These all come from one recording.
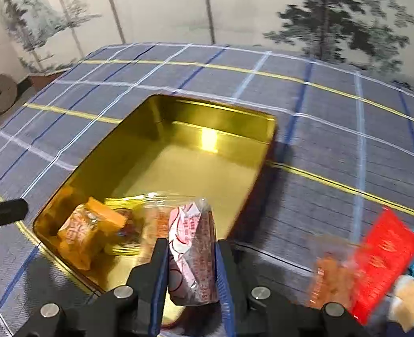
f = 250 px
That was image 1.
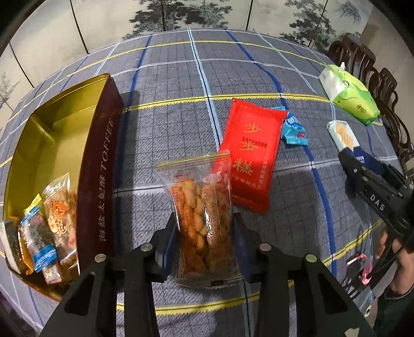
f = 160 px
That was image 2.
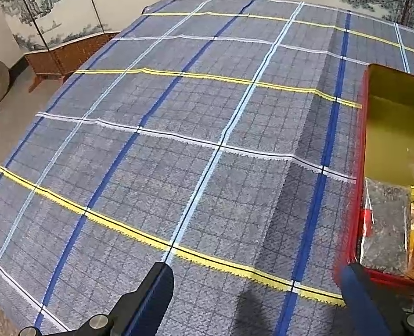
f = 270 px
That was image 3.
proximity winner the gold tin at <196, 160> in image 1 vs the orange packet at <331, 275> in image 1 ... the orange packet
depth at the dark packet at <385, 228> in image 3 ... 13.6 centimetres
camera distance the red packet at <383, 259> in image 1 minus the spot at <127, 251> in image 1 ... -5.2 centimetres
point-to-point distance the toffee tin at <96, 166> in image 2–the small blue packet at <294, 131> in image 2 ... 18.9 centimetres
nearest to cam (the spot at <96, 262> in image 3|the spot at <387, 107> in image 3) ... the spot at <96, 262> in image 3
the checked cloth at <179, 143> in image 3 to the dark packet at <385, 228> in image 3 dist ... 20.8 centimetres
